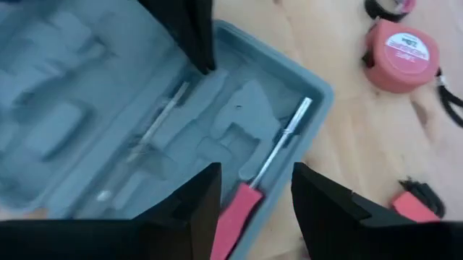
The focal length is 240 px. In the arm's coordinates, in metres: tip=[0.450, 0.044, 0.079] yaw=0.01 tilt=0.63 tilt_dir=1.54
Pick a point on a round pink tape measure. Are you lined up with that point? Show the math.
Round pink tape measure: at (398, 53)
Where the gripper would land if it went straight down: (242, 181)
Error right in the image ≈ 0.141 m
Error up in the image ≈ 0.114 m
Image right, in the arm's axes = (cos(yaw), sin(yaw)) = (cos(0.01), sin(0.01)) = (1.000, 0.010)
Image up, in the arm's axes = (-sin(yaw), cos(yaw)) = (-0.010, 1.000)
Move = error right · image right + error up · image up = 0.141 · (1.000, 0.010) + 0.114 · (-0.010, 1.000) = (0.140, 0.115) m
Goal = tip + move = (0.450, 0.044) + (0.140, 0.115) = (0.590, 0.159) m
Length of the move = √(0.140² + 0.115²) = 0.181 m
Lined up (within 0.02 m)? 0.181 ≥ 0.02, so no
